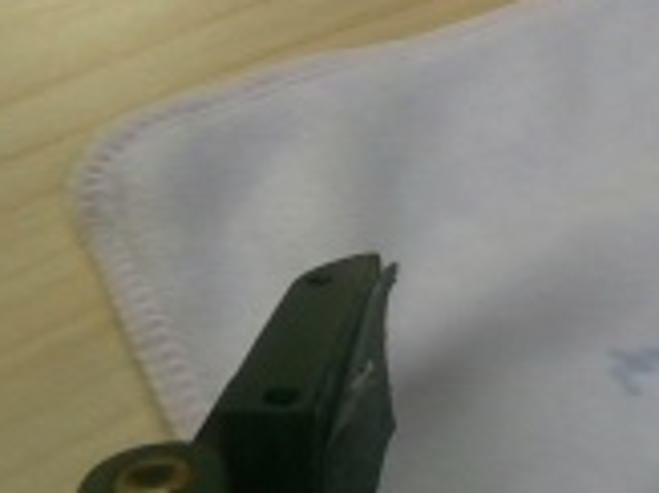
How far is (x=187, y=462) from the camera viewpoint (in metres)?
0.074

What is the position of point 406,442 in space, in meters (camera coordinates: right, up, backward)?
(0.012, -0.031, -0.138)

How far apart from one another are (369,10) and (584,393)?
0.097 metres

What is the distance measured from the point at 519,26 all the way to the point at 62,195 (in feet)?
0.337

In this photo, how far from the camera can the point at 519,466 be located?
13.7 cm

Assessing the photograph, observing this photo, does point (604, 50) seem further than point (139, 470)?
Yes

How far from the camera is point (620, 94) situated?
0.609 feet

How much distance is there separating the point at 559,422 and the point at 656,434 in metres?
0.017

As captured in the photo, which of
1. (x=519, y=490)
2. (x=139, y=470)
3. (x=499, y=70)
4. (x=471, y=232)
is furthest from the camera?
(x=499, y=70)

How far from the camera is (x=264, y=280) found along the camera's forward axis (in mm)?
153

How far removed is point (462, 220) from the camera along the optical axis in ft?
0.536

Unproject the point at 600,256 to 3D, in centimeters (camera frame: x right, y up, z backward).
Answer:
(5.1, -0.2, -16.1)

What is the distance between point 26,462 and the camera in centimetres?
13.4

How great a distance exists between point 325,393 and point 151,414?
69 millimetres

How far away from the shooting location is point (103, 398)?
140 millimetres

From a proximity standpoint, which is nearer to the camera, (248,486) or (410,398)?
(248,486)

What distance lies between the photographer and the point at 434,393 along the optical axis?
14.3cm

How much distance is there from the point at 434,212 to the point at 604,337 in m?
0.039

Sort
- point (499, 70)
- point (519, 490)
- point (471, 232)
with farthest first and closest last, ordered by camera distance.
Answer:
1. point (499, 70)
2. point (471, 232)
3. point (519, 490)

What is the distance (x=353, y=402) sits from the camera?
0.085 metres

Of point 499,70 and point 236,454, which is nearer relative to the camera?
point 236,454

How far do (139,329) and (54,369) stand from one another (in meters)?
0.014

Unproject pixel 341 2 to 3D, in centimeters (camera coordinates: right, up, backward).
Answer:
(0.3, 5.3, -19.4)
